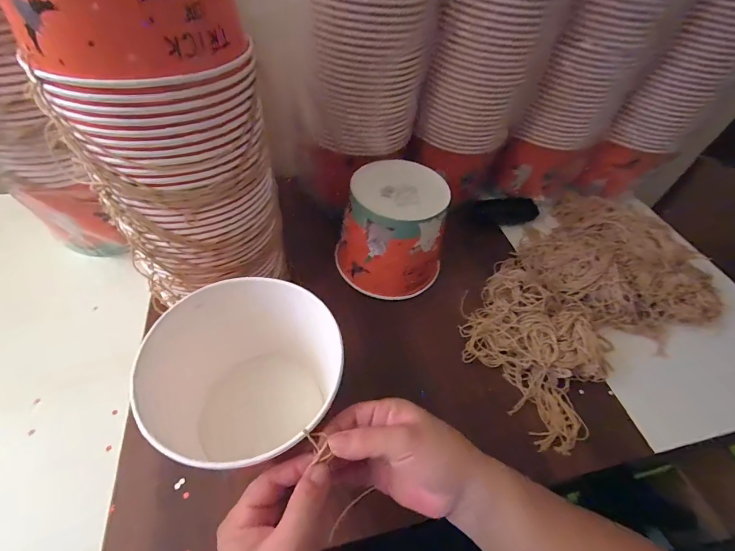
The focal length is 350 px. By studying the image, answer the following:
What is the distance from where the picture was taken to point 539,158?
571 millimetres

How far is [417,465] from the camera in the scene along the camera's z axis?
0.801ft

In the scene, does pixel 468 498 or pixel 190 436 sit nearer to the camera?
pixel 468 498

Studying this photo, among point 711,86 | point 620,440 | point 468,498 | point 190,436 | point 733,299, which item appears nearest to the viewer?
point 468,498

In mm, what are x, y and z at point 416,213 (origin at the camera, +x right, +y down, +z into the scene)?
(61, -77, 436)

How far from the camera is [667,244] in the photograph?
1.667 ft

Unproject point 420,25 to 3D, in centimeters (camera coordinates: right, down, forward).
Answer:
(6.3, -29.6, 41.4)

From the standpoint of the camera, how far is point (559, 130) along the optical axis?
53.9 cm

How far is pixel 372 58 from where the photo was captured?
436mm

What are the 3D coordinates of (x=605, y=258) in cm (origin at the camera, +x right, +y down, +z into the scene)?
(33.0, -2.3, 48.7)

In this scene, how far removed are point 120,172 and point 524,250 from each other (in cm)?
54.5

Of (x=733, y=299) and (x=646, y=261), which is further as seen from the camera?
(x=733, y=299)

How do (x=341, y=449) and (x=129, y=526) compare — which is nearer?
(x=341, y=449)

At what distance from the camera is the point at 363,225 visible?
1.435 ft

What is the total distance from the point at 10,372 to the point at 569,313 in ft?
2.201

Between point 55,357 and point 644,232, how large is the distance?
790 millimetres

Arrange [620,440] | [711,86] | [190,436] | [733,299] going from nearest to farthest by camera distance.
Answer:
1. [190,436]
2. [620,440]
3. [711,86]
4. [733,299]

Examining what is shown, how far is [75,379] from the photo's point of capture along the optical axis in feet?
1.295

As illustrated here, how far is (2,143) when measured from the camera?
359mm

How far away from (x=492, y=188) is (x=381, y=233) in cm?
27.9

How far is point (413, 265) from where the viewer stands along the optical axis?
46.0 cm

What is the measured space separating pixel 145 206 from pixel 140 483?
0.260 meters

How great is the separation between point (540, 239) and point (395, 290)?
0.287m
